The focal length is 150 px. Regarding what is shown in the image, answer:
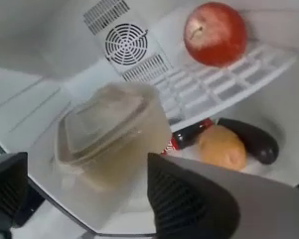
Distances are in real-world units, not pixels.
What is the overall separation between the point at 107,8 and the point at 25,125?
25.8cm

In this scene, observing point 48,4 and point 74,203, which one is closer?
point 48,4

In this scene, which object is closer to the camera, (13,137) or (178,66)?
(13,137)

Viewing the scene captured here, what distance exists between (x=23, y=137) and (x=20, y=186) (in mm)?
160

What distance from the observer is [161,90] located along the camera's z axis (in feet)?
0.837

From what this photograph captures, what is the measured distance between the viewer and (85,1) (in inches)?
8.17

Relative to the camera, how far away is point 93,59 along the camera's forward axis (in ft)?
0.898

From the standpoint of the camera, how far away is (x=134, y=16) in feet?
0.778

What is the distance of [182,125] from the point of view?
0.560 ft

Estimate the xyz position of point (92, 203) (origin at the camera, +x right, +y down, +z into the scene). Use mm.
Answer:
(-98, 172, 276)

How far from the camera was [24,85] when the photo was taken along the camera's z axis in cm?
19.0

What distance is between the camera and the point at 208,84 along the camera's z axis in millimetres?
197

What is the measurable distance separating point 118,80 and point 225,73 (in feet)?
0.649

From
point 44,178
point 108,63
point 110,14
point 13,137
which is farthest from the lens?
point 108,63

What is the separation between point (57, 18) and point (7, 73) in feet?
0.514

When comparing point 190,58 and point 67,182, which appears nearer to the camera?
point 67,182

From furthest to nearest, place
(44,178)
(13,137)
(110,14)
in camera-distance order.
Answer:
(110,14) → (44,178) → (13,137)

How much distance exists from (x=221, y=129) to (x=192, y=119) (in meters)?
0.151

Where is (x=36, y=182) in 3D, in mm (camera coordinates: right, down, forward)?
(-155, 105, 180)

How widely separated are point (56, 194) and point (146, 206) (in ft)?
0.571

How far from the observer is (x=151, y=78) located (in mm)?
309

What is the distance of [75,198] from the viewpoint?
0.804ft

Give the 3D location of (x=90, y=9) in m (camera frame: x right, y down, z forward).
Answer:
(-0.096, -0.207, 0.219)
